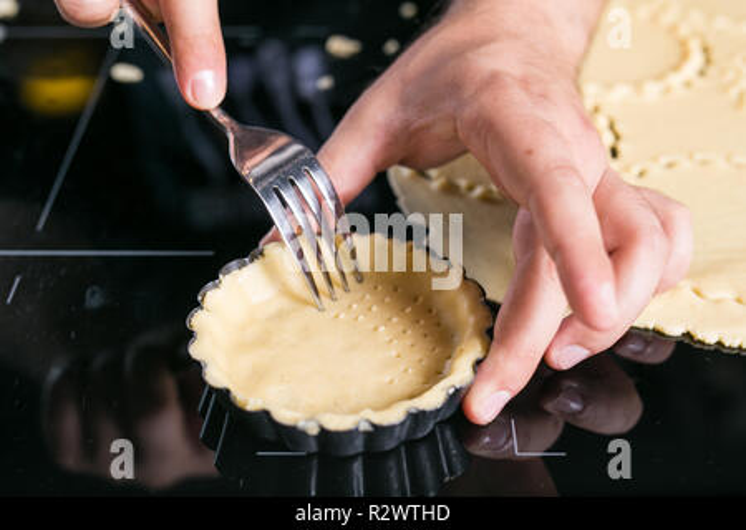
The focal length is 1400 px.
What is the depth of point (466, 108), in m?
0.500
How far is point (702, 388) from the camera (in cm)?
47.0
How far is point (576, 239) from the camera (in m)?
0.411
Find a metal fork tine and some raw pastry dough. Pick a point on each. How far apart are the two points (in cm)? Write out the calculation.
Metal fork tine: at (290, 239), depth ≈ 46.7 cm
Raw pastry dough: at (339, 342), depth ≈ 46.4 cm
Offset across the image ≈ 3.8 cm
Depth offset = 46.7 - 46.4 = 0.3 cm
Distance = √(offset across the image² + depth offset²) = √(3.8² + 0.3²) = 3.8 cm
